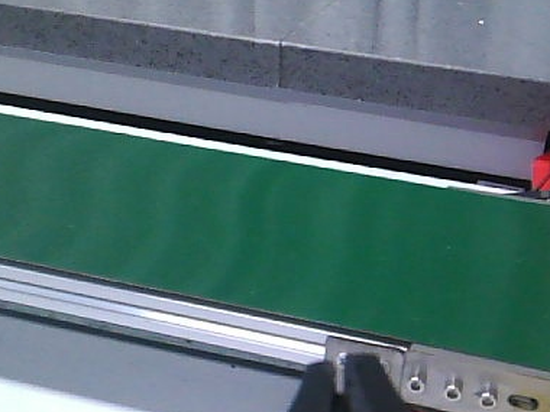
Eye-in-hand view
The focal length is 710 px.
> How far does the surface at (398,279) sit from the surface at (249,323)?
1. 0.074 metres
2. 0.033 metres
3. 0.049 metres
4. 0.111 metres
1
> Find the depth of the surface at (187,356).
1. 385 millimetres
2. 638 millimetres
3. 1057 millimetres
1
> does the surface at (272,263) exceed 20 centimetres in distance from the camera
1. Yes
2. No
1
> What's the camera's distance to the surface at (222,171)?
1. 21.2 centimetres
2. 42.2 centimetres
2
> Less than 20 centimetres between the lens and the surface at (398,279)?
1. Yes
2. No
2
